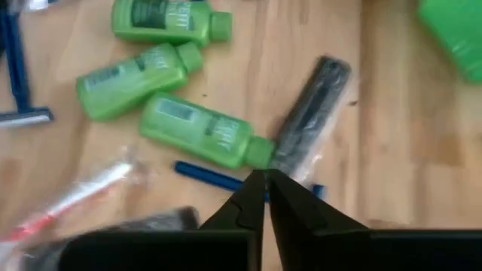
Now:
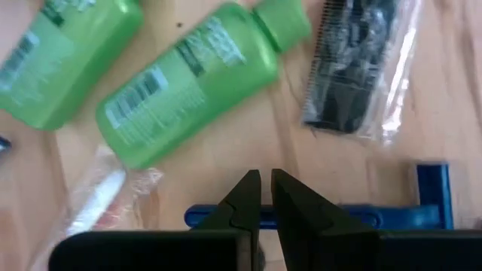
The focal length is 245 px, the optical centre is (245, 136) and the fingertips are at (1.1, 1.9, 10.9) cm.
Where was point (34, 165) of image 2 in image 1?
[62, 138]
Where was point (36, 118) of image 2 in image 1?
[96, 110]
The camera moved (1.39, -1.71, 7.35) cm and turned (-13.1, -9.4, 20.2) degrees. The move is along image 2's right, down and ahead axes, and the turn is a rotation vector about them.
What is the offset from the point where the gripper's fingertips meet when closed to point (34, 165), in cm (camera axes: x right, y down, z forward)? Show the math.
Match in image 1: (62, 138)
Lens distortion: small
With the camera's turn undone = (62, 138) rotated by (13.1, 9.4, -20.2) degrees = (119, 136)
Disparity in x = 119 - 34 = 85 px
Pixels from centre = 119 - 245 = -126 px
Depth = (focal length · move right - pixels from centre · move ahead) / disparity = (245 · 1.39 - (-126) · 7.35) / 85 = (340.55 - (-926.1)) / 85 = 1266.65 / 85 = 14.9 cm
Right of the camera ≈ -13.0 cm
Down from the camera ≈ 1.8 cm
From the fingertips = (right, down, depth) - fingertips = (-13.0, 1.8, 14.9) - (1.1, 1.9, 10.9) = (-14.1, -0.1, 4.0) cm
Between the fingers? no
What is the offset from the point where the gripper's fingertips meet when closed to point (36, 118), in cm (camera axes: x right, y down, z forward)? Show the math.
Match in image 1: (96, 110)
Lens distortion: small
With the camera's turn undone = (96, 110) rotated by (13.1, 9.4, -20.2) degrees = (134, 101)
Disparity in x = 134 - 36 = 98 px
Pixels from centre = 134 - 245 = -111 px
Depth = (focal length · move right - pixels from centre · move ahead) / disparity = (245 · 1.39 - (-111) · 7.35) / 98 = (340.55 - (-815.85)) / 98 = 1156.4 / 98 = 11.8 cm
Right of the camera = (x - centre x) · depth / focal length = (36 - 245) · 11.8 / 245 = -10.1 cm
Down from the camera = (y - centre y) · depth / focal length = (118 - 136) · 11.8 / 245 = -0.9 cm
From the fingertips = (right, down, depth) - fingertips = (-10.1, -0.9, 11.8) - (1.1, 1.9, 10.9) = (-11.2, -2.8, 0.9) cm
Between the fingers? no
